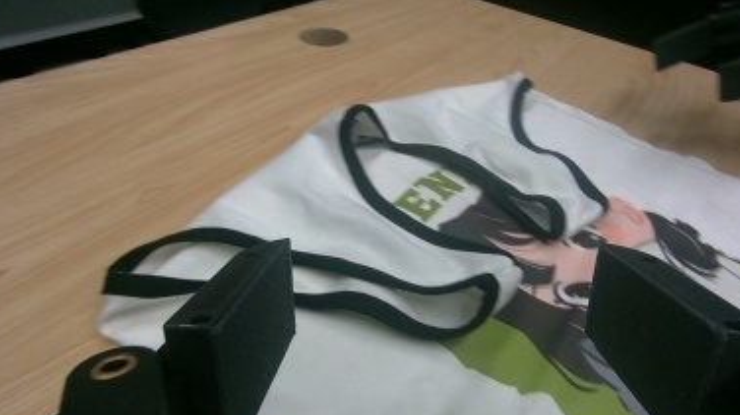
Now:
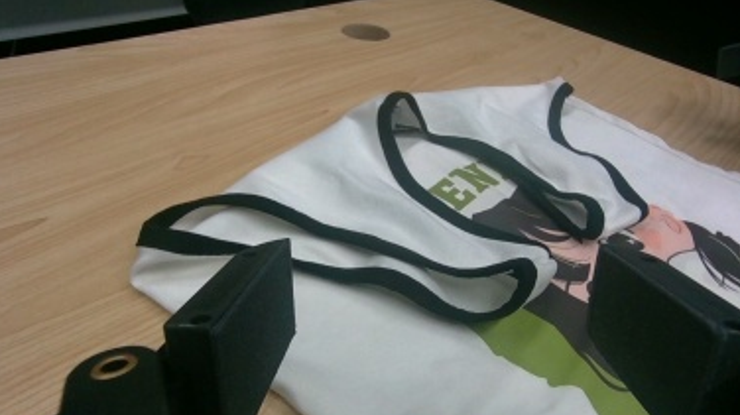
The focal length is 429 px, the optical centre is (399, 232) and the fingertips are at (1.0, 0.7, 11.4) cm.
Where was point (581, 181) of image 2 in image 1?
[543, 181]
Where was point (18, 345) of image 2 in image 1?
out of view
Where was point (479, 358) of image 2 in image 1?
[451, 374]
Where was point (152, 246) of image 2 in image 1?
[117, 294]
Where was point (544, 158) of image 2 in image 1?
[506, 160]
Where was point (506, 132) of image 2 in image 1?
[468, 136]
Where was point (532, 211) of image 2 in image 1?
[497, 215]
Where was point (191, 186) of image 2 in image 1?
[155, 221]
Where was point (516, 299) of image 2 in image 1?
[483, 313]
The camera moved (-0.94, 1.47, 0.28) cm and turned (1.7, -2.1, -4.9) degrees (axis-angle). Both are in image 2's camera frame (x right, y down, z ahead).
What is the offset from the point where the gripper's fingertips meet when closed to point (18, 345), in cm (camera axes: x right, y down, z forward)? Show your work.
In image 1: out of view, so can't triangulate
Depth ~ 15.4 cm
Right of the camera = (x - centre x) * depth / focal length = (18 - 399) * 15.4 / 429 = -13.7 cm
Down from the camera = (y - centre y) * depth / focal length = (345 - 232) * 15.4 / 429 = 4.1 cm
From the fingertips = (right, down, depth) - fingertips = (-13.7, 4.1, 15.4) - (1.0, 0.7, 11.4) = (-14.7, 3.4, 4.0) cm
Would closing now pinch that exact spot? no
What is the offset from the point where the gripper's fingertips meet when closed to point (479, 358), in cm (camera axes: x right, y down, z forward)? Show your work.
In image 1: (451, 374)
Lens distortion: small
With the camera's turn undone = (451, 374) rotated by (-1.7, 2.1, 4.9) degrees = (455, 394)
Disparity in y = 394 - 358 = 36 px
Pixels from centre = 394 - 232 = 162 px
Depth = (focal length * move down - pixels from centre * move ahead) / disparity = (429 * 1.47 - 162 * 0.28) / 36 = (630.63 - 45.36) / 36 = 585.27 / 36 = 16.3 cm
Right of the camera = (x - centre x) * depth / focal length = (479 - 399) * 16.3 / 429 = 3.0 cm
Down from the camera = (y - centre y) * depth / focal length = (358 - 232) * 16.3 / 429 = 4.8 cm
From the fingertips = (right, down, depth) - fingertips = (3.0, 4.8, 16.3) - (1.0, 0.7, 11.4) = (2.0, 4.1, 4.9) cm
Would closing now pinch that exact spot? no
